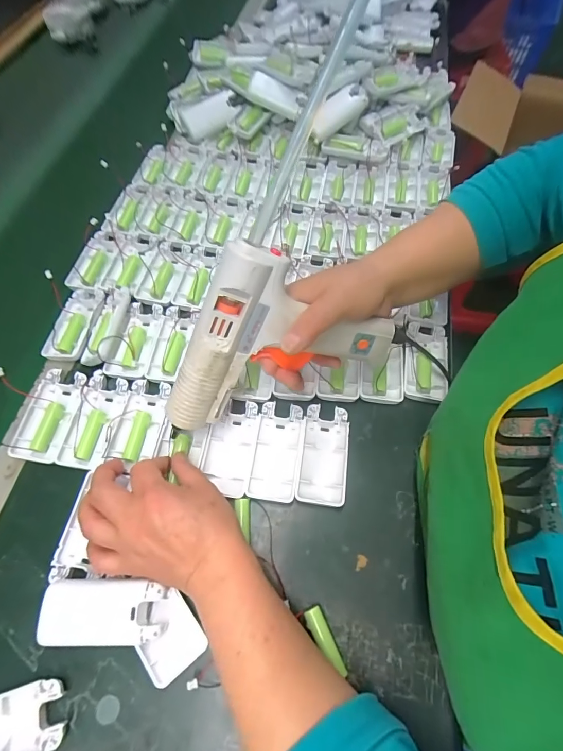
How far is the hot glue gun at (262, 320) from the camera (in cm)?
31.7
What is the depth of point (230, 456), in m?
0.363
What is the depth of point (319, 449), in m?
0.358
